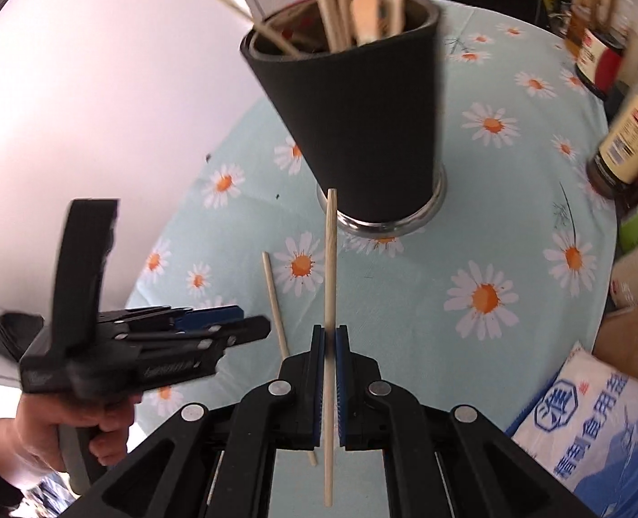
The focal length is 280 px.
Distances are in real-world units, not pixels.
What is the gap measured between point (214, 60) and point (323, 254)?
4.545ft

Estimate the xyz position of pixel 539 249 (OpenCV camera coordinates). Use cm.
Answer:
(18.8, -1.0, 18.3)

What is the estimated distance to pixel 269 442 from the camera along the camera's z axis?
5.8cm

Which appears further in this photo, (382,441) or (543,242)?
(543,242)

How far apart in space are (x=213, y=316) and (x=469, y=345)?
0.648 feet

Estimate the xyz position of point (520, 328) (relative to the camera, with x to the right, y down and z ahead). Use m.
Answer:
(0.159, 0.054, 0.172)

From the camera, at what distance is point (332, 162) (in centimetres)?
16.8

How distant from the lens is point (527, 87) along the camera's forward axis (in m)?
0.227

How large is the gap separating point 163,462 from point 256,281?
205 millimetres

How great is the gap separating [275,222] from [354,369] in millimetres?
196

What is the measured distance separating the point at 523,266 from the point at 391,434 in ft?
0.652

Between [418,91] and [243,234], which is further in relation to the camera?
[243,234]

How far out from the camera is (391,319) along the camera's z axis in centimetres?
20.7

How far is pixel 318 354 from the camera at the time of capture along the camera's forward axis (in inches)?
3.94

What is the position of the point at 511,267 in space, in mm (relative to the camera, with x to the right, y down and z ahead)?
(157, 6, 187)

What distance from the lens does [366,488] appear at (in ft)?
0.550

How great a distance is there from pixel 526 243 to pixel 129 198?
155.1cm

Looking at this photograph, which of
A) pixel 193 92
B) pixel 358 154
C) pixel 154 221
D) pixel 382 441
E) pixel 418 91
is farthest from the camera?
pixel 154 221

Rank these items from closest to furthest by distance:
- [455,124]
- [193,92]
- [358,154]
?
[358,154]
[455,124]
[193,92]

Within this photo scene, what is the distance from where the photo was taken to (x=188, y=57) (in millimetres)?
952

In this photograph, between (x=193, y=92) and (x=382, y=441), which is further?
(x=193, y=92)

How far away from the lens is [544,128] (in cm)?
20.8

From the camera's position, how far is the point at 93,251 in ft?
0.396
